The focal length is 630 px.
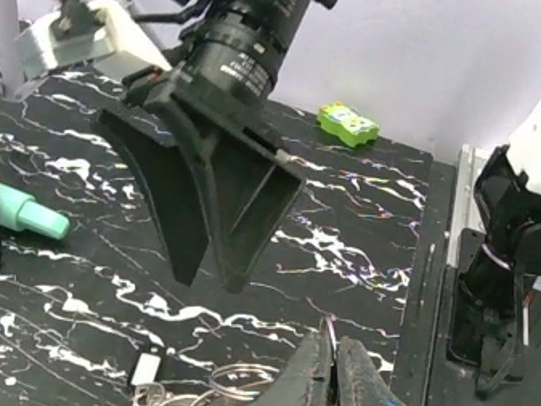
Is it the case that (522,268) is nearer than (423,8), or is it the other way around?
(522,268)

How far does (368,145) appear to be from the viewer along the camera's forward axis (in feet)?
2.612

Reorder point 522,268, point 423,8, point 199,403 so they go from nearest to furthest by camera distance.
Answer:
point 199,403 → point 522,268 → point 423,8

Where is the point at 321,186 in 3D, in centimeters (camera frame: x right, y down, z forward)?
(5.8, -1.7, 70.0)

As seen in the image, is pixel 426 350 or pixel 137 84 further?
pixel 426 350

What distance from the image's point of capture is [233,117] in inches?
14.08

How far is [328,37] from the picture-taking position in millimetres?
797

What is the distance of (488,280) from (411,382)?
0.418 ft

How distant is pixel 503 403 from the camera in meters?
0.493

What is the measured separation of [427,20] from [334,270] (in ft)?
1.137

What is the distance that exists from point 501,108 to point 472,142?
0.188ft

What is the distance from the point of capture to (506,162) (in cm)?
51.7

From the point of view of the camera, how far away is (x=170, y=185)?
42.4 cm

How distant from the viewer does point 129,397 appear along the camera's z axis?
44.2cm

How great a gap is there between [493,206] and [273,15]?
251 mm

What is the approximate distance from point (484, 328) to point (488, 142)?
0.335 m

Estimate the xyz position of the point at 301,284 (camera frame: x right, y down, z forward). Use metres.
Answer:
(0.028, 0.074, 0.565)

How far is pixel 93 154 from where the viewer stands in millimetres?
667

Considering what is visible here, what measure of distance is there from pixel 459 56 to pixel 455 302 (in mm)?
334

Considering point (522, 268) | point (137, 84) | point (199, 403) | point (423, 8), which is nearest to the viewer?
point (137, 84)

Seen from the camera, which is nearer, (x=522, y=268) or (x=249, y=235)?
(x=249, y=235)

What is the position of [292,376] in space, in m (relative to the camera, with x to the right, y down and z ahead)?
(0.004, 0.030, 0.108)

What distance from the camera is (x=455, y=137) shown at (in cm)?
82.0
